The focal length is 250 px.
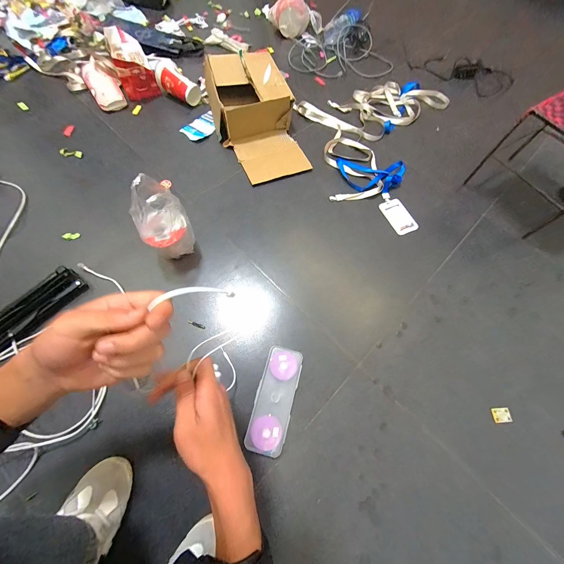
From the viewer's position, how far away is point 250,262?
62.1 cm

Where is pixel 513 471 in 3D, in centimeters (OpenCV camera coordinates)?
(43.5, 35.6, 47.4)

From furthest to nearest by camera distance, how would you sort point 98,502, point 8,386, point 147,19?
point 147,19 > point 98,502 > point 8,386

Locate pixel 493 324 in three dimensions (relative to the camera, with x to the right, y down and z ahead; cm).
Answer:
(50.0, 10.0, 59.6)

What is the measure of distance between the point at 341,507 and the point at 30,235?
2.919 feet

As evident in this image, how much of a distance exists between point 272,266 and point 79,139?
703 millimetres

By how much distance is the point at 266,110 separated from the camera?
28.34 inches

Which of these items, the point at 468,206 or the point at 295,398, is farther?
the point at 468,206

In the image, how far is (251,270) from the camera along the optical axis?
0.614m

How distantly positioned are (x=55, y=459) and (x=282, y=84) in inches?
40.01

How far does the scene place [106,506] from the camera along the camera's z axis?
40.0cm

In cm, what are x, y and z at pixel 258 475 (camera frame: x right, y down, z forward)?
(-4.3, 35.6, 46.2)

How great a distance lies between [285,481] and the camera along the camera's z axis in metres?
0.464

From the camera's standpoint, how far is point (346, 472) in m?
0.474

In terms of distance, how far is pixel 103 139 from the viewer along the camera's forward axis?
0.764 m

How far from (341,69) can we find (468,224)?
732 mm

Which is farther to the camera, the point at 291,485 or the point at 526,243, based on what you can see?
the point at 526,243

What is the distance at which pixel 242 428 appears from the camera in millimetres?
485

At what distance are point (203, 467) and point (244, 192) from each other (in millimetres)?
620

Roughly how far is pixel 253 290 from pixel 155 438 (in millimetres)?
350

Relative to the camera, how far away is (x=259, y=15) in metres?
1.048

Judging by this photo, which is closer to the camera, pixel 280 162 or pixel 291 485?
pixel 291 485

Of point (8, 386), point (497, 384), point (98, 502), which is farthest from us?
point (497, 384)
